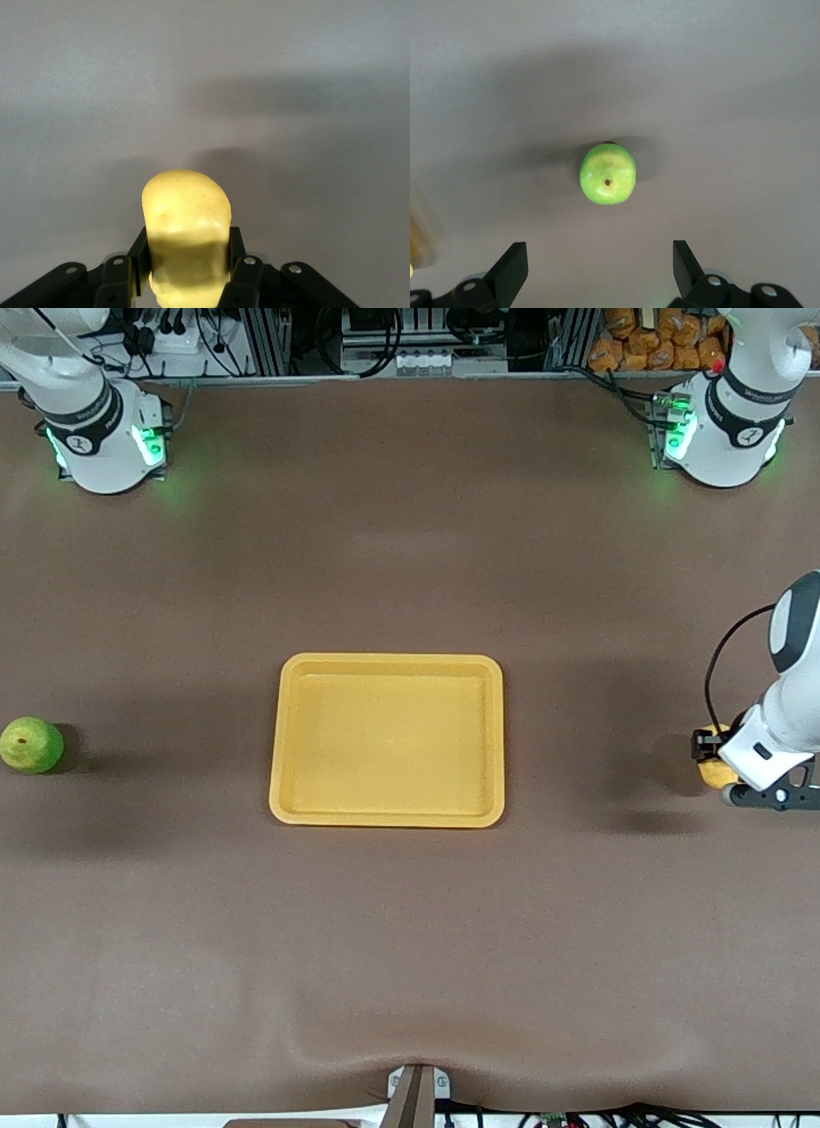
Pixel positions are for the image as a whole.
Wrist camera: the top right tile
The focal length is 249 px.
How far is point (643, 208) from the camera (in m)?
0.414
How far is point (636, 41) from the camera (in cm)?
30.2
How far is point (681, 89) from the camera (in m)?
0.329
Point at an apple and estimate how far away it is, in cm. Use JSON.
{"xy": [607, 174], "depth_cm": 30.9}
